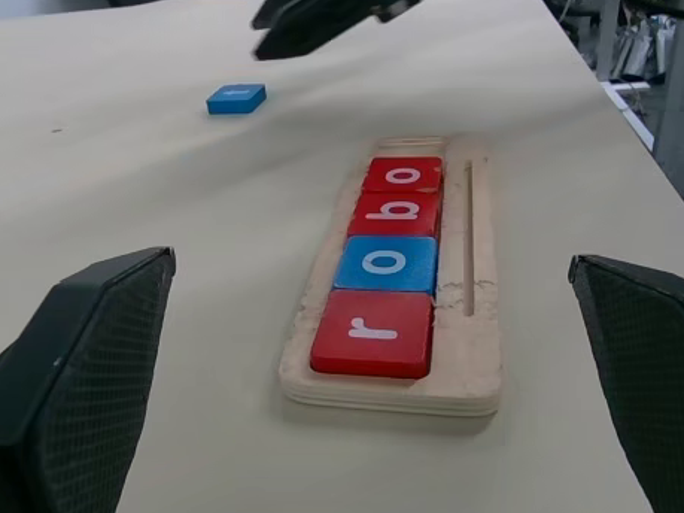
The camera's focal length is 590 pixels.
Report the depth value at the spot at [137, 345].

8.2 centimeters.

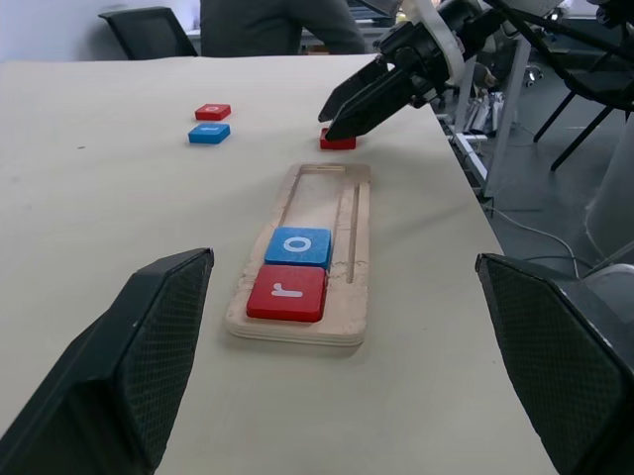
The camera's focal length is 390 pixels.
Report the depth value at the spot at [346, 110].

28.5 centimeters.

